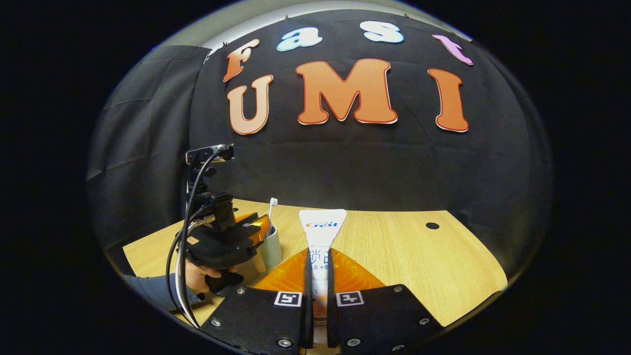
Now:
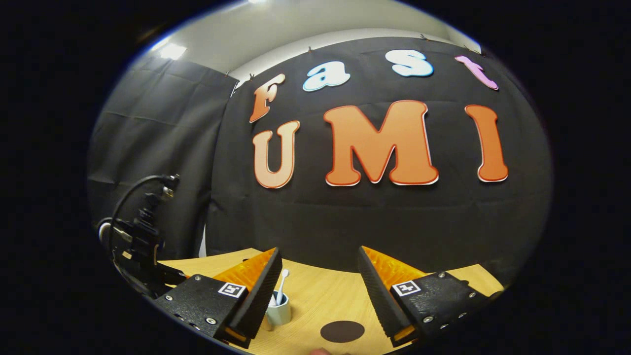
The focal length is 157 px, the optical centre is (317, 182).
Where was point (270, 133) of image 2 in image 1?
[244, 87]
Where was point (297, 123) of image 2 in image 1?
[270, 76]
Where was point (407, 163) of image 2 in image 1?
[369, 106]
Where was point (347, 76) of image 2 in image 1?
[319, 39]
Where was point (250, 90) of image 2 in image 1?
[223, 55]
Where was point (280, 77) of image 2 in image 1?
[254, 41]
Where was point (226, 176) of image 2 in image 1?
[203, 133]
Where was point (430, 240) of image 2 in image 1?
[393, 172]
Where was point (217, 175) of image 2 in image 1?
[194, 135]
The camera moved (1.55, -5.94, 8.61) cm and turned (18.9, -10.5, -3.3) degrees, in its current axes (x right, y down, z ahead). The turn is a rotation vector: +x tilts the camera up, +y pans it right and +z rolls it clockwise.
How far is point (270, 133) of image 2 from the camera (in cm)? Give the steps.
Same point in image 1: (244, 87)
Lens distortion: too large to triangulate
Estimated depth ~ 70.9 cm
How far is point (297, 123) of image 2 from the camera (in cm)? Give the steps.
Same point in image 1: (270, 76)
Lens distortion: too large to triangulate
Estimated depth ~ 61.6 cm
